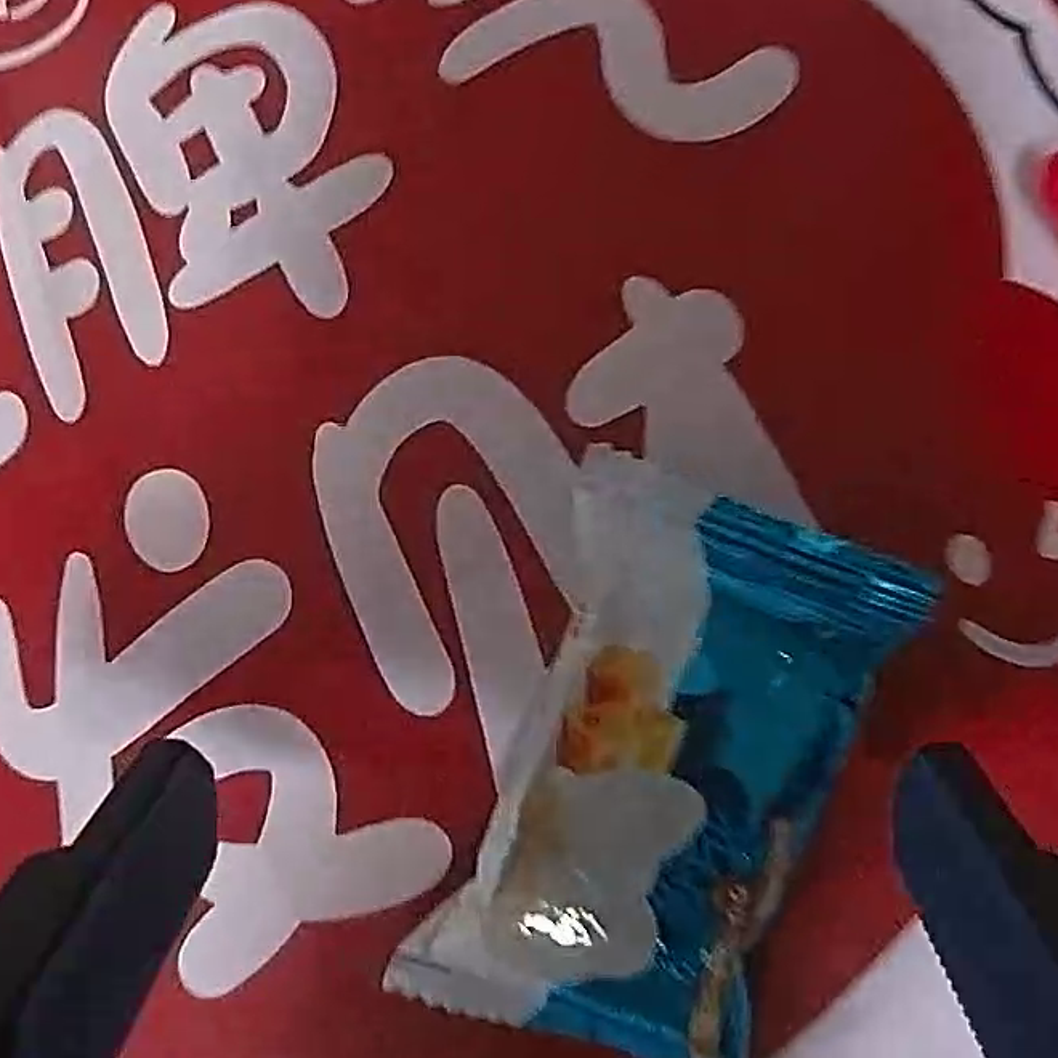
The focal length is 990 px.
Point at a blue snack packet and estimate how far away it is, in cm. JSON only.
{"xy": [670, 770], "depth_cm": 11.5}
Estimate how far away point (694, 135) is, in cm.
15.6
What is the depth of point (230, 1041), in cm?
12.9
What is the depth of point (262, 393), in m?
0.151
